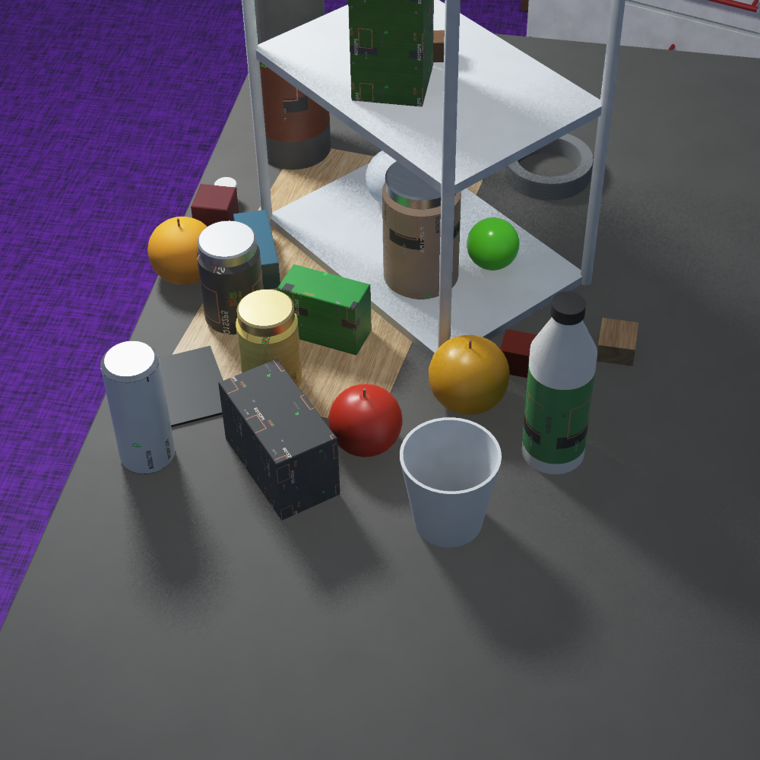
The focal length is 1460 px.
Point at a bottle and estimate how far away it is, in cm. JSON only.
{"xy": [559, 388], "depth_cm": 131.2}
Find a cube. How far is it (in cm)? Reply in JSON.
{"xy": [517, 351], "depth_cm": 146.6}
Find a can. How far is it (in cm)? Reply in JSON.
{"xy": [138, 406], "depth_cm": 133.1}
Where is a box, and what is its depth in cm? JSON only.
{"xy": [329, 308], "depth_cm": 147.7}
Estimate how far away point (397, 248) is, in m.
1.51
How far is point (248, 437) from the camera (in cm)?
135.4
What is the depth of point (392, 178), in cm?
147.5
